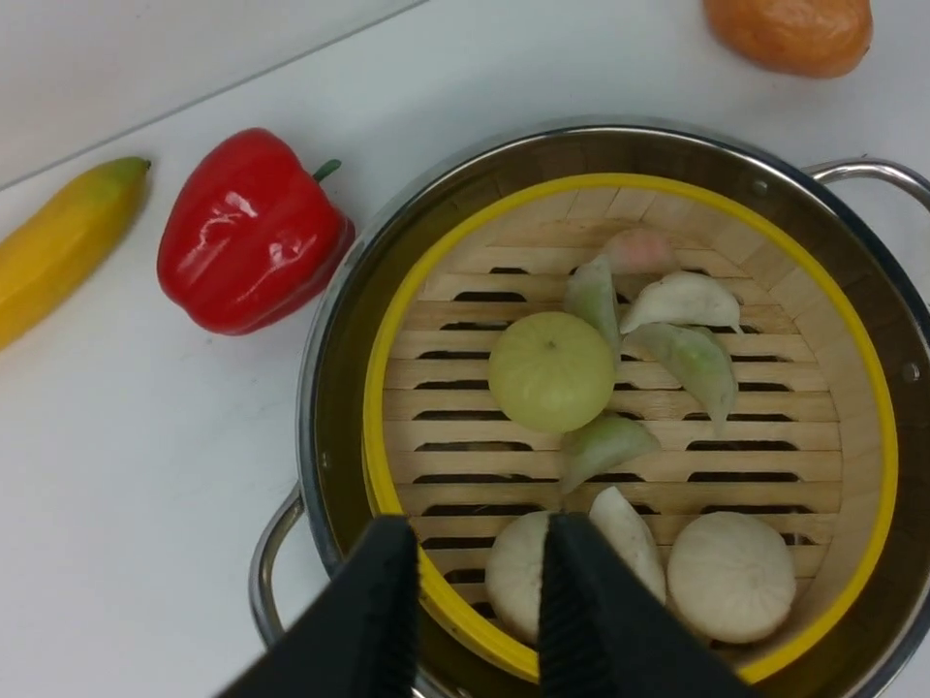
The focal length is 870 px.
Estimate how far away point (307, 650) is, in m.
0.081
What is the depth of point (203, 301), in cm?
39.4
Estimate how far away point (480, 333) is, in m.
0.404
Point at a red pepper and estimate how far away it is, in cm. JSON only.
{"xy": [255, 243], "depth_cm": 38.5}
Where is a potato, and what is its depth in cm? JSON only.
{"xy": [806, 37], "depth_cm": 44.8}
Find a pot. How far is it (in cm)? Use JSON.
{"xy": [850, 665], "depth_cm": 34.4}
